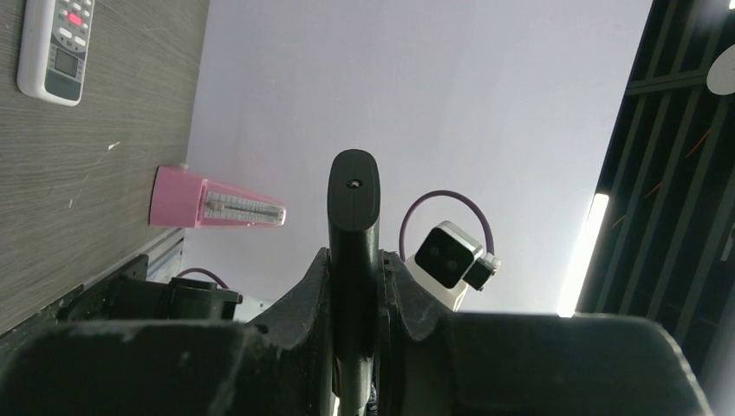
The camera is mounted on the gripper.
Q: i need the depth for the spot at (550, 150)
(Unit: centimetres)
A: Approx. 86.3 centimetres.
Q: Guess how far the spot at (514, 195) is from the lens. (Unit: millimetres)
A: Approx. 867 millimetres.
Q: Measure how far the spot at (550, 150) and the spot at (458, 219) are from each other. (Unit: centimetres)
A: Approx. 26.9 centimetres.
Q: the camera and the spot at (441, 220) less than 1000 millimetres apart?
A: Yes.
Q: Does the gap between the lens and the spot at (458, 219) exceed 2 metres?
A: No.
